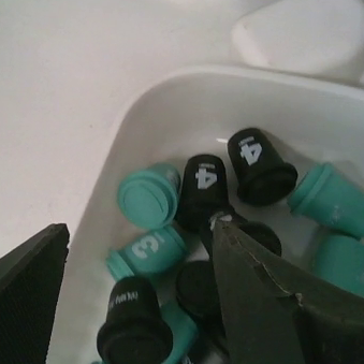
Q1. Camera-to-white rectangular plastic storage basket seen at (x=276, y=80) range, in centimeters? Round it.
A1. 23

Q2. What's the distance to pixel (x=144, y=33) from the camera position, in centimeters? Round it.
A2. 34

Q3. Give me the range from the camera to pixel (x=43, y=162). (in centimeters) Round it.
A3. 30

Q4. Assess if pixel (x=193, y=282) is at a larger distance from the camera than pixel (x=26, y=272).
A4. yes

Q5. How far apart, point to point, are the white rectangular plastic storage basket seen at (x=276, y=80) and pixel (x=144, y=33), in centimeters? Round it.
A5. 15

